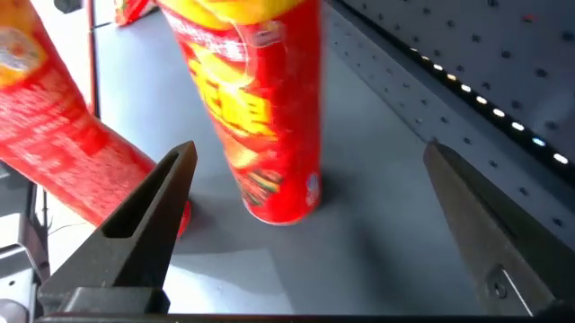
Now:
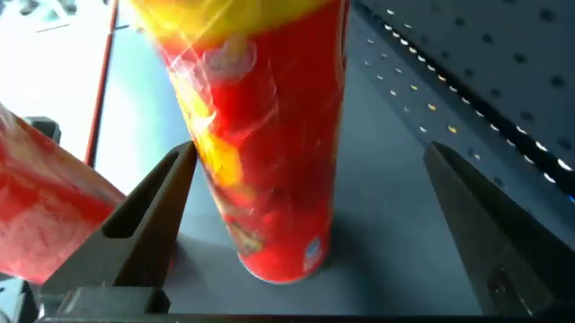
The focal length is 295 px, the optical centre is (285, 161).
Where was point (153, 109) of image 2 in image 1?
[152, 92]
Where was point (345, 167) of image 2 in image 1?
[329, 130]
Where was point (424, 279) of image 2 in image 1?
[398, 209]
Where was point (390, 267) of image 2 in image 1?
[371, 203]
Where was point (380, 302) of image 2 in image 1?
[365, 229]
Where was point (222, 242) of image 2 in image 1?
[230, 196]
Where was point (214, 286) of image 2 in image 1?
[227, 230]
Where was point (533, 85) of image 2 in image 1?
[470, 50]
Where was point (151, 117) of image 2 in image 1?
[152, 100]
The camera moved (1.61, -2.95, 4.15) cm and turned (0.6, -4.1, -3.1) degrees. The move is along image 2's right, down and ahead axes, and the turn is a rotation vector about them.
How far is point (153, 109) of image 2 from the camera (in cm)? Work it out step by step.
Same point in image 1: (152, 92)
Lens distortion: small
Without the rotation = (152, 92) rotated by (-0.6, 4.1, 3.1) degrees = (181, 91)
Disparity in x = 181 − 153 = 28 px
Pixels from centre = 181 − 285 = -104 px
Depth = (focal length × move right − pixels from centre × move ahead) ÷ disparity = (295 × 1.61 − (-104) × 4.15) ÷ 28 = (474.95 − (-431.6)) ÷ 28 = 906.55 ÷ 28 = 32.4 cm
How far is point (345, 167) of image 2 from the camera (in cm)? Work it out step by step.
Same point in image 1: (329, 130)
Lens distortion: small
Without the rotation = (329, 130) rotated by (-0.6, 4.1, 3.1) degrees = (352, 136)
Disparity in y = 136 − 167 = -31 px
Pixels from centre = 136 − 161 = -25 px
Depth = (focal length × move down − pixels from centre × move ahead) ÷ disparity = (295 × (-2.95) − (-25) × 4.15) ÷ (-31) = (-870.25 − (-103.75)) ÷ (-31) = -766.5 ÷ (-31) = 24.7 cm
